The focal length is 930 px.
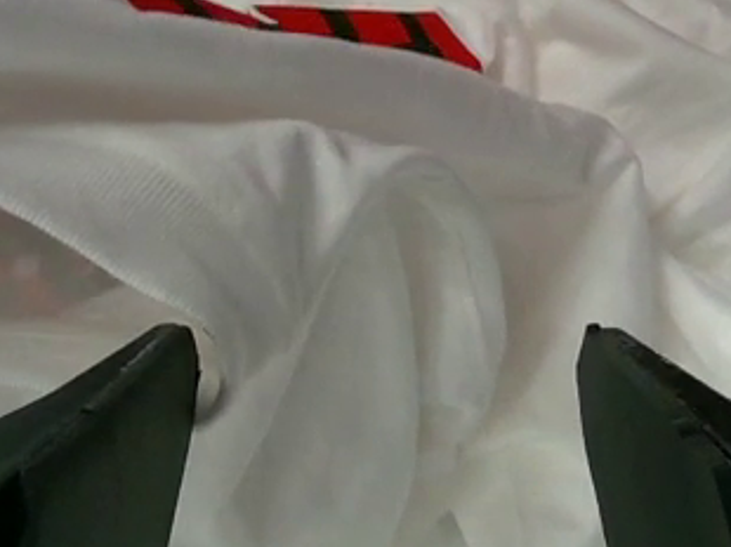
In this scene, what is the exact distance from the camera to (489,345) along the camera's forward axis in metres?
0.242

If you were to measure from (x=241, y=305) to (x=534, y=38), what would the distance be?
206mm

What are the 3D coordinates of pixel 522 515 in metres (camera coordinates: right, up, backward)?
(0.044, -0.068, -0.266)

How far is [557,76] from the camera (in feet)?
1.052

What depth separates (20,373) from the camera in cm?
17.6

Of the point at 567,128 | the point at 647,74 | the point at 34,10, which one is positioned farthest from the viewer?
the point at 647,74

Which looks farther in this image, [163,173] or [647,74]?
[647,74]

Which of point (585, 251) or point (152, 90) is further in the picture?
point (585, 251)

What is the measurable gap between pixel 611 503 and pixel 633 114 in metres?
0.197

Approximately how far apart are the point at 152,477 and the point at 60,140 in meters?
0.063

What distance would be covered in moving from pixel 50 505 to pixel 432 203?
0.443ft

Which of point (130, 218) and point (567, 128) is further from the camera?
point (567, 128)

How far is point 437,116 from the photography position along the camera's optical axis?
21.8 centimetres

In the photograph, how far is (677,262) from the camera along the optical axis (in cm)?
28.6

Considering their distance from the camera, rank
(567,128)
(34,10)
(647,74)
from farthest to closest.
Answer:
(647,74)
(567,128)
(34,10)

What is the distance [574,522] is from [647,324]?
0.061 metres

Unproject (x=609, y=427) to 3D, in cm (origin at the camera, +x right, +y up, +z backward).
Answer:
(3.4, -2.1, -13.0)

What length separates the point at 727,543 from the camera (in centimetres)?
8.5

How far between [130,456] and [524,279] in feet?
0.562

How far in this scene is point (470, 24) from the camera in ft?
1.148

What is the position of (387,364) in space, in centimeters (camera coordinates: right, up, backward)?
(0.6, -2.2, -22.8)

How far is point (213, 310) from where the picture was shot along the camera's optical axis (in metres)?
0.164

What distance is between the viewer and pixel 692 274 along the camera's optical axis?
28.3 centimetres
